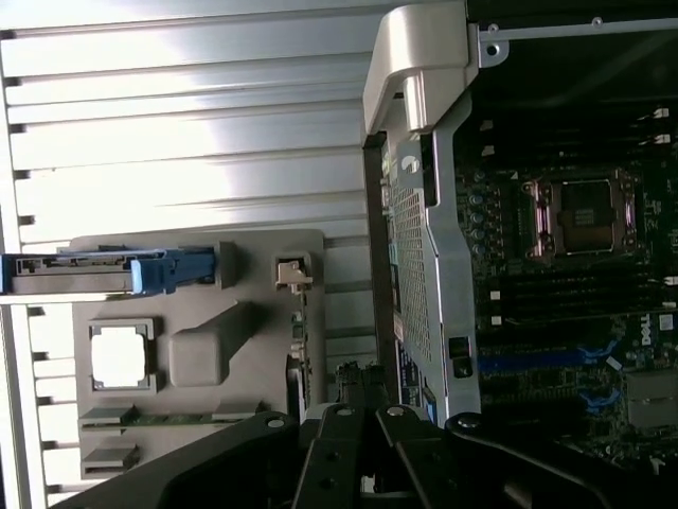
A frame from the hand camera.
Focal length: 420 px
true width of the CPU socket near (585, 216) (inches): 3.3
